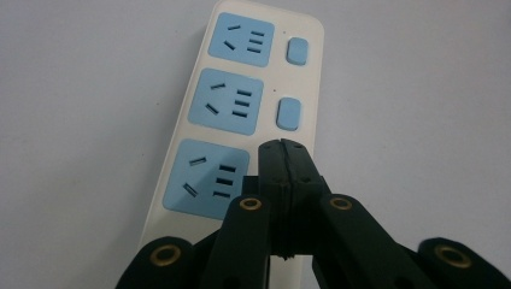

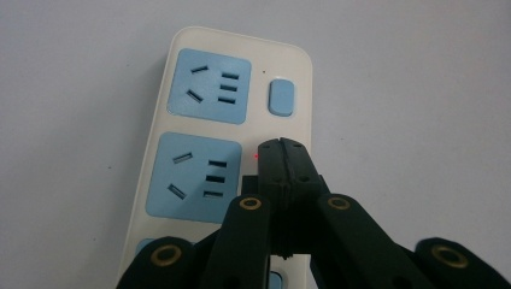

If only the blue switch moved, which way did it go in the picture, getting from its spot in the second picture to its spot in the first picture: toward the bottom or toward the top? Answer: toward the top
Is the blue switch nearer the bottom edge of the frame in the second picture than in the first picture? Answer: yes
